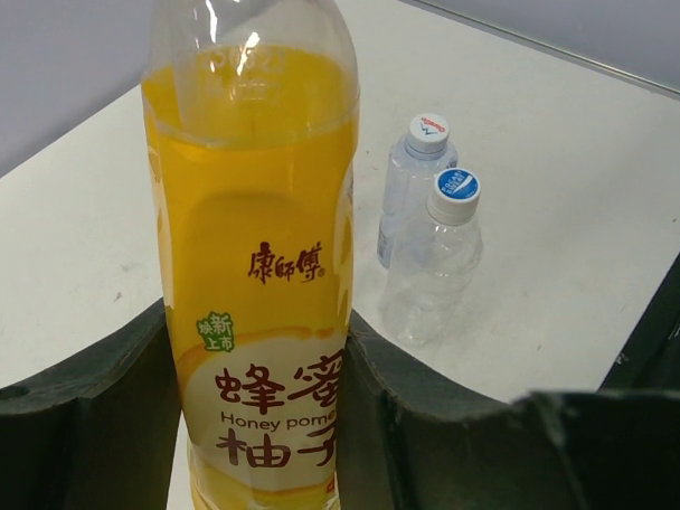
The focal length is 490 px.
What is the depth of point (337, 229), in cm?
9.0
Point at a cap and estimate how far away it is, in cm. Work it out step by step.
Location: (452, 199)
Edge pixels: (444, 224), (465, 169)
Apparent span = √((465 − 444)² + (224 − 169)²) = 59 px
Actual span ≈ 3.7 cm
Depth = focal length × actual span / apparent span = 490 × 3.7 / 59 = 30.7 cm
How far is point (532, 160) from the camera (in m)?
0.58
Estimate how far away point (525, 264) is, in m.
0.51
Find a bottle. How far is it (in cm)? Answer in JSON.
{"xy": [251, 74], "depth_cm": 7.8}
